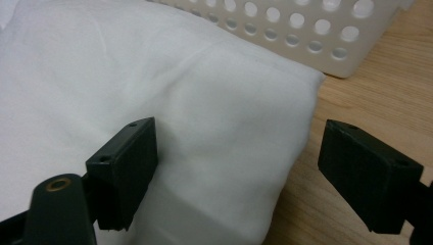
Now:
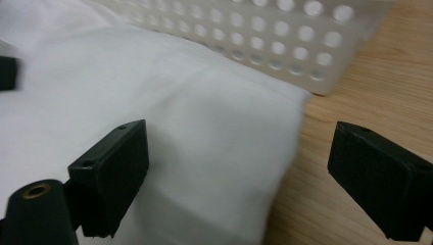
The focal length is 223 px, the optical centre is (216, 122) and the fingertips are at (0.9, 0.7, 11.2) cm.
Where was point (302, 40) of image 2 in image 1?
[326, 10]
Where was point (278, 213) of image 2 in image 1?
[287, 204]
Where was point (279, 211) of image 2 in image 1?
[288, 202]
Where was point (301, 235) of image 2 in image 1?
[312, 228]
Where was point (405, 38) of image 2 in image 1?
out of view
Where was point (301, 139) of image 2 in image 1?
[315, 125]
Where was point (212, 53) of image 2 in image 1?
[217, 29]
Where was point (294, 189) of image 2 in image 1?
[305, 178]
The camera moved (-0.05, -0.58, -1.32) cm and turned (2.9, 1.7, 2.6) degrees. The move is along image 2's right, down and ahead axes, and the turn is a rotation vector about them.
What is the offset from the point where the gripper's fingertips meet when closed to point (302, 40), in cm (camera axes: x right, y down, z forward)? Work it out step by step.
In image 1: (326, 10)
Lens distortion: small
Corrected for the turn = (326, 10) rotated by (-2.9, -1.7, -2.6) degrees = (311, 21)
Parallax in y = 21 - 40 = -19 px
Pixels from centre = 21 - 122 = -101 px
Depth = (focal length * move down - pixels from centre * move ahead) / parallax = (223 * (-0.58) - (-101) * (-1.32)) / (-19) = (-129.34 - 133.32) / (-19) = -262.66 / (-19) = 13.8 cm
Right of the camera = (x - centre x) * depth / focal length = (302 - 216) * 13.8 / 223 = 5.3 cm
Down from the camera = (y - centre y) * depth / focal length = (40 - 122) * 13.8 / 223 = -5.1 cm
Offset = (right, down, depth) - fingertips = (5.3, -5.1, 13.8) - (0.9, 0.7, 11.2) = (4.4, -5.8, 2.6) cm
Between the fingers? no
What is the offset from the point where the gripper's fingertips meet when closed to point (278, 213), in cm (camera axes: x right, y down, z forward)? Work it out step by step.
In image 1: (287, 204)
Lens distortion: small
Corrected for the turn = (287, 204) rotated by (-2.9, -1.7, -2.6) degrees = (285, 213)
Parallax in x = 285 - 278 = 7 px, too small to triangulate
Depth ~ 12.8 cm
Right of the camera = (x - centre x) * depth / focal length = (278 - 216) * 12.8 / 223 = 3.6 cm
Down from the camera = (y - centre y) * depth / focal length = (213 - 122) * 12.8 / 223 = 5.2 cm
Offset = (right, down, depth) - fingertips = (3.6, 5.2, 12.8) - (0.9, 0.7, 11.2) = (2.7, 4.5, 1.6) cm
Between the fingers? no
